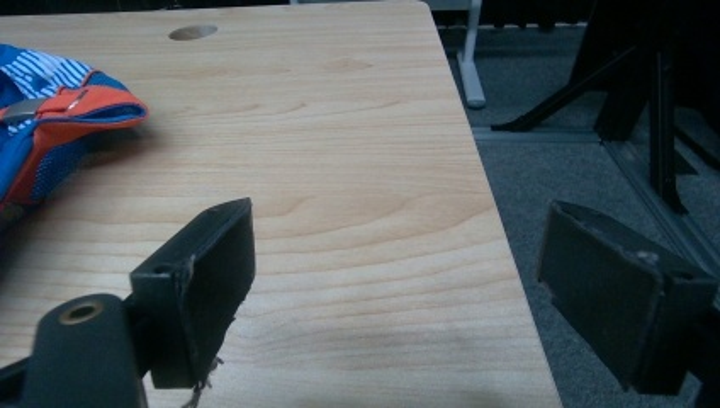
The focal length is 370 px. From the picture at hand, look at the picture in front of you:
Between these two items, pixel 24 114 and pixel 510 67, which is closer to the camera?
pixel 24 114

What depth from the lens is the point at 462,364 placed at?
121 mm

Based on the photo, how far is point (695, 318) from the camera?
6.2 cm

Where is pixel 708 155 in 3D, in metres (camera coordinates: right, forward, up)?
(1.075, 1.123, 0.152)

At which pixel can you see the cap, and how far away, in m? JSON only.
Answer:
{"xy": [41, 128], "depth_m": 0.176}

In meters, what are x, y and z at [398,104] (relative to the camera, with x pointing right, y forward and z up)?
(0.027, 0.248, 0.067)

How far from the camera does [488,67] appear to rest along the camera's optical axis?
1.678m

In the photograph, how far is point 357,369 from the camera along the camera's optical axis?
0.399 ft

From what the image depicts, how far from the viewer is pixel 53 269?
0.158 metres

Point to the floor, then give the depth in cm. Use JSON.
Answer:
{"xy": [579, 170], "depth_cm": 112.8}

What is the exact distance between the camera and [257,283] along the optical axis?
0.148 metres

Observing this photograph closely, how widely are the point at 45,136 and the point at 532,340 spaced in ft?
0.763

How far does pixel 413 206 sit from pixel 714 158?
1417 millimetres

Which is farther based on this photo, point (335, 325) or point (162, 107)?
point (162, 107)

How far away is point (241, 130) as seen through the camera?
0.234 m

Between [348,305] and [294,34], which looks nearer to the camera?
[348,305]

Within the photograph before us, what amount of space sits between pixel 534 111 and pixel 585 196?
349 millimetres

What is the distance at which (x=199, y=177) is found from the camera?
201 mm

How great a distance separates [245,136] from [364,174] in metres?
0.084
